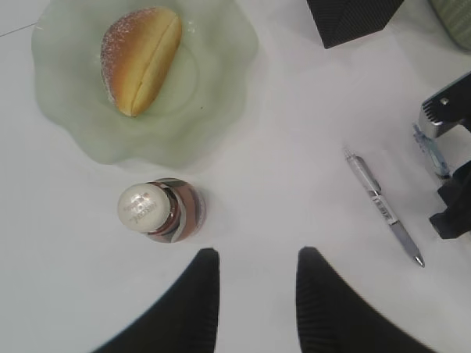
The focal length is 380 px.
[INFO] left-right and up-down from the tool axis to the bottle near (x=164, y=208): left 6.0 cm and down 3.9 cm
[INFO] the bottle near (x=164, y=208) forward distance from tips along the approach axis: 12.6 cm
